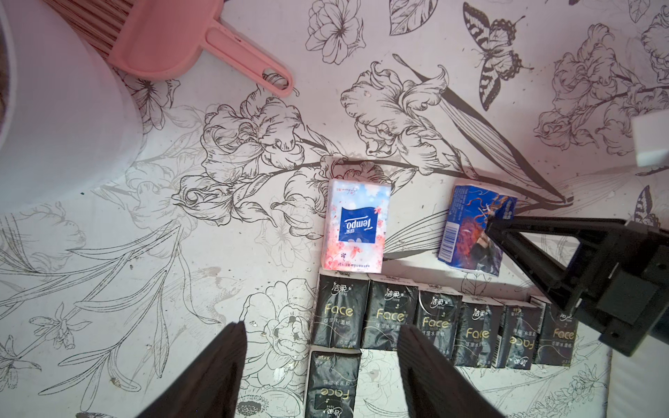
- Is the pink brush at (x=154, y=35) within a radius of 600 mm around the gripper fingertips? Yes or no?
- yes
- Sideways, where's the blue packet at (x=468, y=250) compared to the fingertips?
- Close to 136 mm to the right.
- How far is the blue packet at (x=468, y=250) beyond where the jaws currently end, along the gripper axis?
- Roughly 118 mm.
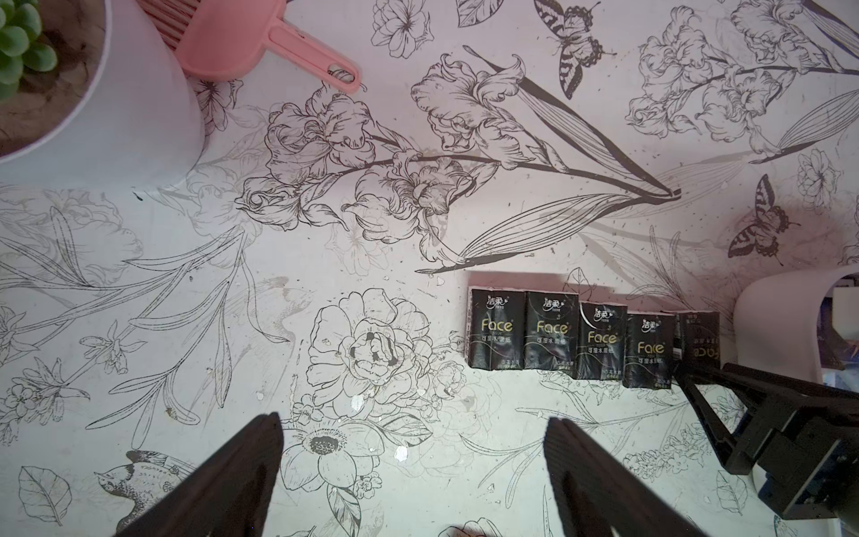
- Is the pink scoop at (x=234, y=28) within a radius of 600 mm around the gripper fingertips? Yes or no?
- yes
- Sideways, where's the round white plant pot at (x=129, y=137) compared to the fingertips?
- Close to 158 mm to the left.
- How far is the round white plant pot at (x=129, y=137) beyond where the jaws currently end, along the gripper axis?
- Roughly 115 mm.
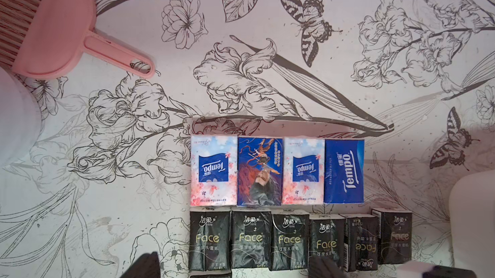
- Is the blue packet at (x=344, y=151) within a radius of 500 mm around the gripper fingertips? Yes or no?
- yes
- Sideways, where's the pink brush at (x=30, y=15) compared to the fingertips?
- Close to 225 mm to the left.
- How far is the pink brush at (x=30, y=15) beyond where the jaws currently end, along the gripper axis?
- Roughly 215 mm.
